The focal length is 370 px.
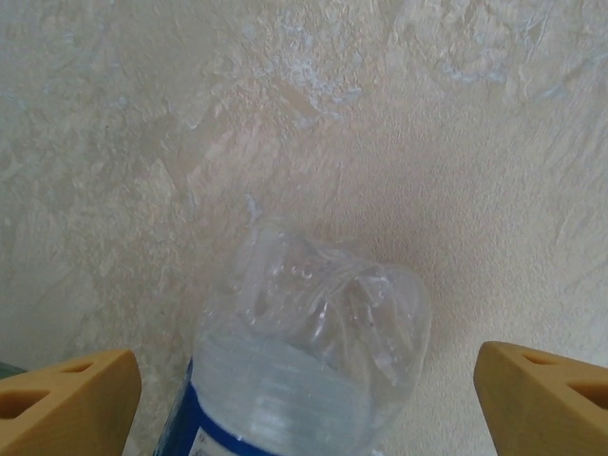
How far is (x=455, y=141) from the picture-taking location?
0.411 ft

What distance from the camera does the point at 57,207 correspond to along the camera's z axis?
0.543 ft

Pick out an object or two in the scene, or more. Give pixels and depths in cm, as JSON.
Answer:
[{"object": "blue label", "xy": [211, 436], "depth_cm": 8.4}]

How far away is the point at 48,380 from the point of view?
7.4 centimetres

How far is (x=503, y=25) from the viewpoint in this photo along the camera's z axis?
12.2 centimetres

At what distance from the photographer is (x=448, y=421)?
125mm

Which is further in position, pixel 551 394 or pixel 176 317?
pixel 176 317

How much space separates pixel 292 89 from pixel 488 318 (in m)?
0.107

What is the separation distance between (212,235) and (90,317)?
0.227 feet

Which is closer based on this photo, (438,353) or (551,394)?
(551,394)

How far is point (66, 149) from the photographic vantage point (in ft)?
0.539

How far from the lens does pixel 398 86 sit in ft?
0.426

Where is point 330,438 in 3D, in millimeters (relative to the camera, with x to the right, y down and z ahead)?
(7, 48, 83)

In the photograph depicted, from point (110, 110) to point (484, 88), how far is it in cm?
14.8

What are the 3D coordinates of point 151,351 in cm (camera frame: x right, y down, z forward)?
(-6.2, 5.3, 15.4)

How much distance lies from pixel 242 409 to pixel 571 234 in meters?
0.112

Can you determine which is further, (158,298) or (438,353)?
(158,298)

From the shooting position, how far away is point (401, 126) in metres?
0.130
